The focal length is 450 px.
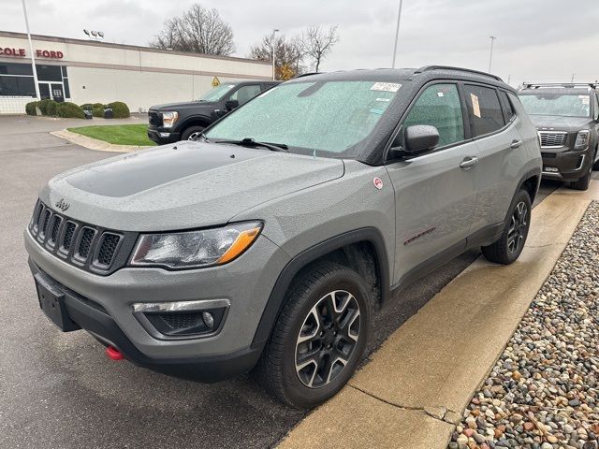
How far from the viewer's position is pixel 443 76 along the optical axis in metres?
3.33

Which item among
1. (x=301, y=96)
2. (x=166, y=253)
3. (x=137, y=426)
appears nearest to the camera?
(x=166, y=253)

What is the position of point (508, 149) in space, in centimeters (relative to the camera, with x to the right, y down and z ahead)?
(184, -66, 397)

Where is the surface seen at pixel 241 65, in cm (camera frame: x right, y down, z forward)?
(-576, -1571, 4459)

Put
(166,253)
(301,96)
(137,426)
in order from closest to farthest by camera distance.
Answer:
(166,253)
(137,426)
(301,96)

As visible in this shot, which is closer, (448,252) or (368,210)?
(368,210)

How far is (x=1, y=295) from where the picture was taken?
12.4 feet

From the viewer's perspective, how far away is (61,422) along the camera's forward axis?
7.75 feet

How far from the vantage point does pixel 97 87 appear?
1420 inches

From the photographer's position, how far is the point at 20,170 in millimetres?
9484

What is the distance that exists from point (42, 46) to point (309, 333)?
124 ft

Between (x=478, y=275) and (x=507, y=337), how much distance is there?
1220mm

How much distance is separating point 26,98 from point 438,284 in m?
36.0

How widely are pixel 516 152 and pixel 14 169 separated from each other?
31.8 ft

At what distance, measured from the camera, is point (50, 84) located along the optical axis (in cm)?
3366

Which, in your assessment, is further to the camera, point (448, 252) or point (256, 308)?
point (448, 252)

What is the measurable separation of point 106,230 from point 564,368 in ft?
9.17

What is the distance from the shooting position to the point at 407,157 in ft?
9.11

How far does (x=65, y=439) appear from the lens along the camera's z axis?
2252 millimetres

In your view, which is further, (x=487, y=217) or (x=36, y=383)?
(x=487, y=217)

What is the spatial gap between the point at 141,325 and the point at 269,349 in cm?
61

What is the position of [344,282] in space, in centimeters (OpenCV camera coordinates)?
(24, 31, 239)

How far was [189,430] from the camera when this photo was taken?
2.33 m
